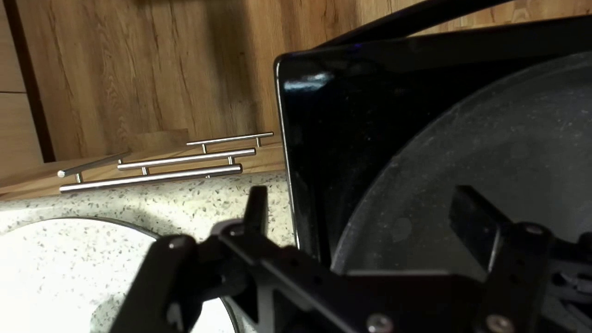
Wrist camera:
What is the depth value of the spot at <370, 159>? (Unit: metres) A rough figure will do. 0.23
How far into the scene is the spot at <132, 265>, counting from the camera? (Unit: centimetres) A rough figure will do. 30
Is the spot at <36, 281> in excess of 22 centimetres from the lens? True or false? true
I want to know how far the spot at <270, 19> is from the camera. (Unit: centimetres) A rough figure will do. 103
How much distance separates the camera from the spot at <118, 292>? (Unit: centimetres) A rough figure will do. 30
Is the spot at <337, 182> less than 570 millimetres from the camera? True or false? true
